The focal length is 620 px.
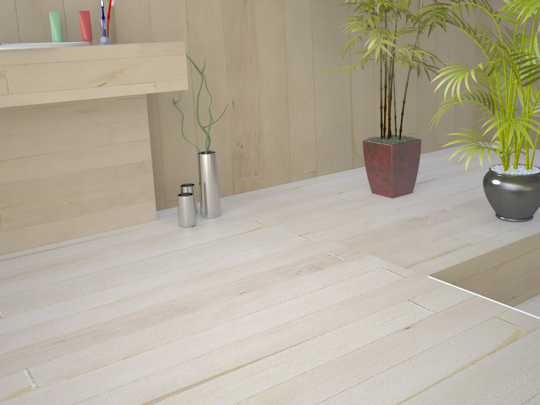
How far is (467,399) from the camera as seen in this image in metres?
1.37

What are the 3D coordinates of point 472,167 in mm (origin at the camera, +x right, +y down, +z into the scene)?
(1152, -196, 3471)

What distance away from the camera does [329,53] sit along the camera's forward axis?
333cm

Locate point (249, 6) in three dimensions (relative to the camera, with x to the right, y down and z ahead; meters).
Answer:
(-0.10, -0.96, 3.00)

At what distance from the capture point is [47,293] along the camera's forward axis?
2072 mm

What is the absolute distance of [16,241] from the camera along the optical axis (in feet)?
8.13

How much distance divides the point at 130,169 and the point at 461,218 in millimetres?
1417

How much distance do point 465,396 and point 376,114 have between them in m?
2.43

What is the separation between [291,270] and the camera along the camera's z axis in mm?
2142

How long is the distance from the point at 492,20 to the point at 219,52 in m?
2.13

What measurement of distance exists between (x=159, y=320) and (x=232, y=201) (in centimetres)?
126

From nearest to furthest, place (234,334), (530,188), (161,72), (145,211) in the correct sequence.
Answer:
(234,334) → (161,72) → (530,188) → (145,211)

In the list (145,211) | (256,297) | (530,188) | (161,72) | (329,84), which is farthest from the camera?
(329,84)

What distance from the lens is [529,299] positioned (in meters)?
2.41

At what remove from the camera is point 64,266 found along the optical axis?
2.30 meters

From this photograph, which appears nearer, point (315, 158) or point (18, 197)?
point (18, 197)

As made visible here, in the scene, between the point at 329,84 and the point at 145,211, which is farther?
the point at 329,84

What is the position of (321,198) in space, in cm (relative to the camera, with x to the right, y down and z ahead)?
(25, -2, 300)

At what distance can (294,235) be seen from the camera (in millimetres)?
2491

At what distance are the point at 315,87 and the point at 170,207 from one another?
1.02 metres

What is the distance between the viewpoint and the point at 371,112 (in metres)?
3.59

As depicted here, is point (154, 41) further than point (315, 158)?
No

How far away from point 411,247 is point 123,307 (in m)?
1.04
